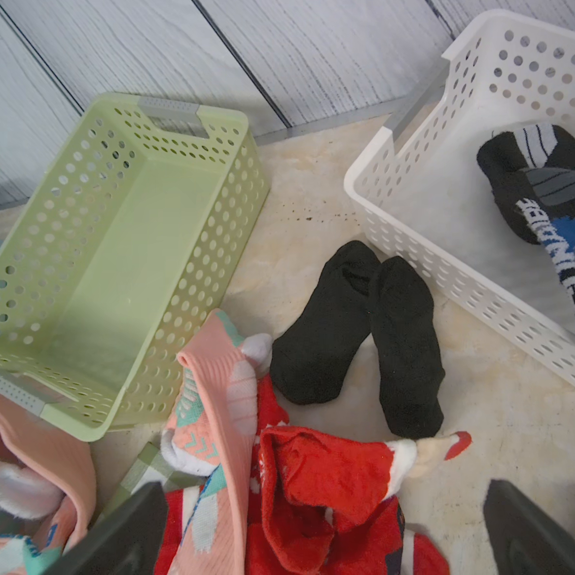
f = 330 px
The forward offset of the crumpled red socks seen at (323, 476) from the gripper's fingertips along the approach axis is 79 millimetres.
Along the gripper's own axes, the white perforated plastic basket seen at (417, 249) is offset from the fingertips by 69 millimetres right, 6 millimetres up and 186 millimetres forward.
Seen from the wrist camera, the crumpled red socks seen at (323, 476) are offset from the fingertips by 4 millimetres left.
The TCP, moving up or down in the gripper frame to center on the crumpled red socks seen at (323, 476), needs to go 100 millimetres down.
